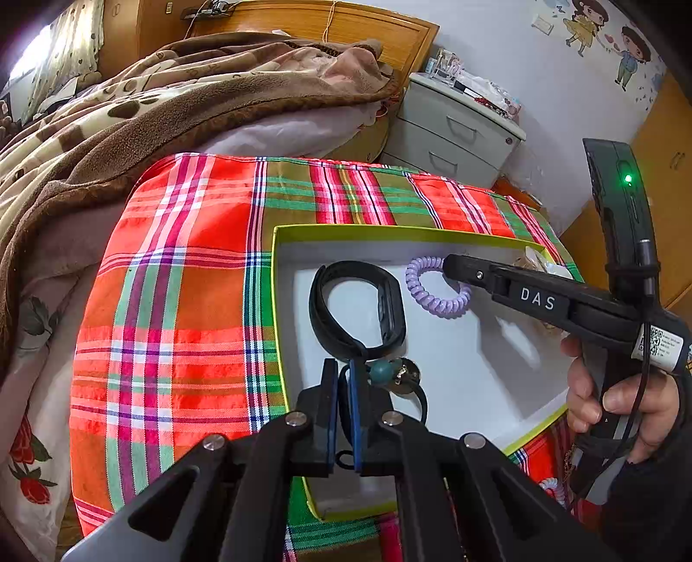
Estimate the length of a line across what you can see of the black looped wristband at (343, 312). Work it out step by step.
Real size ≈ 5.4 cm
Edges: (309, 317), (402, 304)
Size in the image = √((402 - 309)² + (317 - 304)²) = 94 px
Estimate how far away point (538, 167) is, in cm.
90.5
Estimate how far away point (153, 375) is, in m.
0.11
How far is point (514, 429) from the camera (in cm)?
13.9
